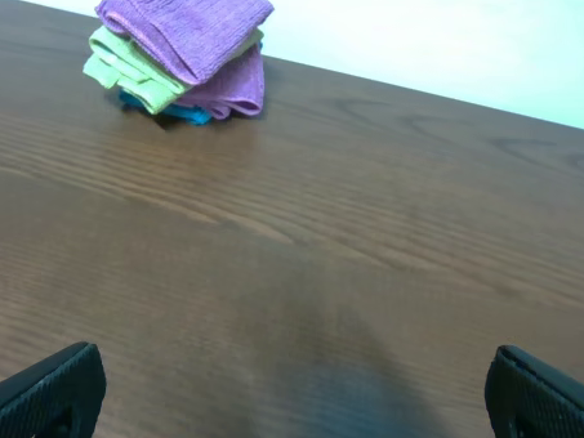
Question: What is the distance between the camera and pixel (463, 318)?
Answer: around 297 millimeters

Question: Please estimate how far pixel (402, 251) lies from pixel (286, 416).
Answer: around 165 millimeters

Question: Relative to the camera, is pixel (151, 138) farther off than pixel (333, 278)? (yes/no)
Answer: yes

